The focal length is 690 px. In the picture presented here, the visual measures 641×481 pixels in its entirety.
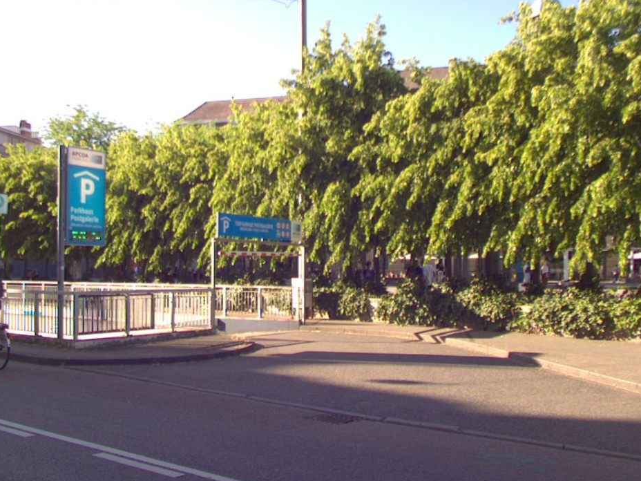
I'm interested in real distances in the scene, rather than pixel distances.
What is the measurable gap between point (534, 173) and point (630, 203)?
238 centimetres

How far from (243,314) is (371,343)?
384 inches

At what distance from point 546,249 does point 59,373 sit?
35.3 ft

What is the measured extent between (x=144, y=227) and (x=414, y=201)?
14124mm

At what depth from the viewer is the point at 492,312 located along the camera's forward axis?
1676 cm

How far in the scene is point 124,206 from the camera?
28.0 m

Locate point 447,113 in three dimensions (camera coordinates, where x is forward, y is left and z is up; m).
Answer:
(18.28, -3.19, 3.14)

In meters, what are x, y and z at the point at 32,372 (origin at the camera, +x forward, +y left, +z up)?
(10.69, 4.67, -2.08)

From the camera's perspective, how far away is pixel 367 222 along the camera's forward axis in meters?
18.4

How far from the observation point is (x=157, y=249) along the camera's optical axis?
27.3m

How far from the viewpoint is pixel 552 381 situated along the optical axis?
10317 mm

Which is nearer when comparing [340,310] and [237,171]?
[340,310]

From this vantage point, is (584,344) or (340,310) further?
(340,310)

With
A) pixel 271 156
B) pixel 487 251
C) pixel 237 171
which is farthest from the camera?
pixel 237 171

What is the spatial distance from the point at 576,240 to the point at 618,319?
5.81 feet

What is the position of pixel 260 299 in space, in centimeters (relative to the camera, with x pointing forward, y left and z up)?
(2028, 178, -170)

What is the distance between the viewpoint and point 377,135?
19.5m

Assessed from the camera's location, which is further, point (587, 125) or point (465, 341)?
point (465, 341)

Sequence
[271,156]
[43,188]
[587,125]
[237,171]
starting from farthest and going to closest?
1. [43,188]
2. [237,171]
3. [271,156]
4. [587,125]

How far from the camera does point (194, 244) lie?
25869mm

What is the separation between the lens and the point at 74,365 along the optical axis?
11484 mm

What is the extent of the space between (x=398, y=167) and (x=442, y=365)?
7.84 m

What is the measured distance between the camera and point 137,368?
11.4 m
